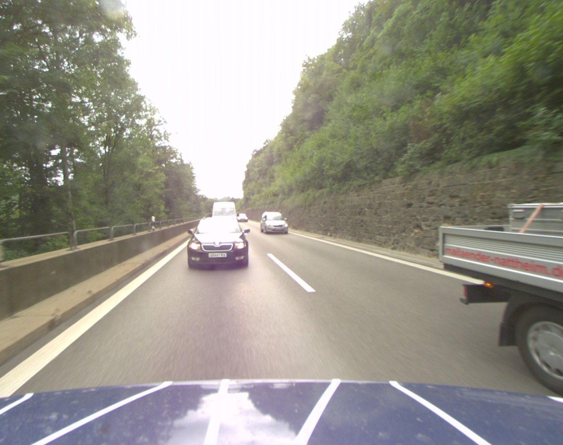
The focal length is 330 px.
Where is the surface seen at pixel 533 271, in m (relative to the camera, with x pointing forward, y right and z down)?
(3.02, 1.97, 0.39)

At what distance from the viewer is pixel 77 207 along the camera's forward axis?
18.1 metres

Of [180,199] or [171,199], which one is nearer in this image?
[171,199]

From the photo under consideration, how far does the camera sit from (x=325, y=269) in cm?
971

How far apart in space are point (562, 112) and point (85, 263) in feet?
39.6

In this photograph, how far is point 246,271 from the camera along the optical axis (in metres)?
9.40

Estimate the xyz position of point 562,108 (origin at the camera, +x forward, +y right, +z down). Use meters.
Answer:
(8.75, 6.33, -2.64)

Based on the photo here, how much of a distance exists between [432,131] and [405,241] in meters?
9.19

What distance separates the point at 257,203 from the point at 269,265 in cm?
5886

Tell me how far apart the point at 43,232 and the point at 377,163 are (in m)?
20.1

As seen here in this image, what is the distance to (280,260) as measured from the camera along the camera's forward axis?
11.4m

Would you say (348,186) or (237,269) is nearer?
(237,269)

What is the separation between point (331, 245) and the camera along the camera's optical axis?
16.2 m

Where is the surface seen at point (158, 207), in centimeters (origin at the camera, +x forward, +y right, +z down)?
(4358, -1742, -212)

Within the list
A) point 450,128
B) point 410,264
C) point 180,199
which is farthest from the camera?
point 180,199

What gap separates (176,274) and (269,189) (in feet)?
141

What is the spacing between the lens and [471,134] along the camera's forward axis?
10160 mm

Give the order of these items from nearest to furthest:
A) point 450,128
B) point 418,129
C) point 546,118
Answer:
1. point 546,118
2. point 450,128
3. point 418,129

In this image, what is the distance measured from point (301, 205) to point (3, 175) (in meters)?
22.6

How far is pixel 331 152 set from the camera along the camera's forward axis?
22442mm

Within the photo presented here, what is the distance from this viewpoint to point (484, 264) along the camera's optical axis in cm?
350

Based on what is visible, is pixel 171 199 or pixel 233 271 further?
pixel 171 199

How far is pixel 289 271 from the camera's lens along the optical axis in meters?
9.42
